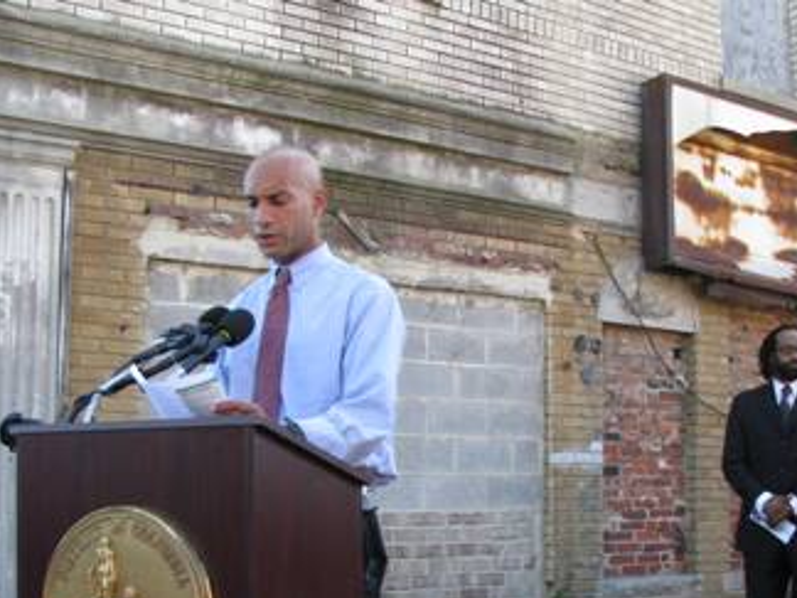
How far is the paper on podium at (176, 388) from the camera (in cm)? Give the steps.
Edges: (139, 389), (223, 387)
Actual span parallel to the image plane ≈ 17.5 cm
Span in pixels = √((223 − 139)² + (389 − 387)²) = 84 px
Focal length ≈ 1220 px
Depth = focal length × actual span / span in pixels = 1220 × 17.5 / 84 = 254.2 cm
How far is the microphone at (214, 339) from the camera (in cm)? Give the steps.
Edges: (186, 367), (255, 322)
Actual span parallel to the image plane ≈ 17.5 cm
Span in pixels = √((255 − 186)² + (367 − 322)²) = 82 px
Depth = focal length × actual span / span in pixels = 1220 × 17.5 / 82 = 260.4 cm
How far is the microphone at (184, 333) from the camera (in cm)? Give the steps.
Edges: (129, 359), (228, 312)
Actual span parallel to the image plane ≈ 23.6 cm
Span in pixels = √((228 − 129)² + (359 − 312)²) = 110 px
Depth = focal length × actual span / span in pixels = 1220 × 23.6 / 110 = 261.7 cm
